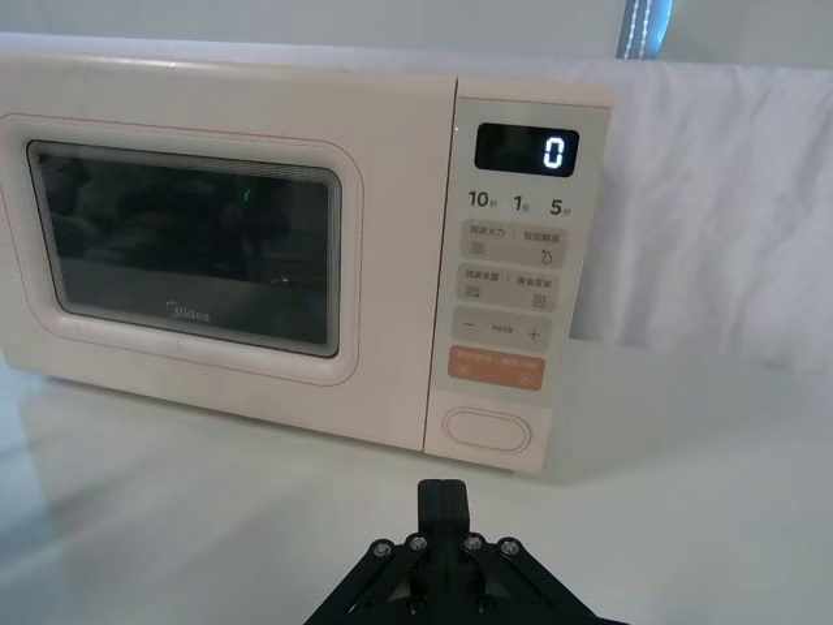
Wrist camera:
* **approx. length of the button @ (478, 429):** 2.2 in.
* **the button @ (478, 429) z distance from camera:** 13.2 in.
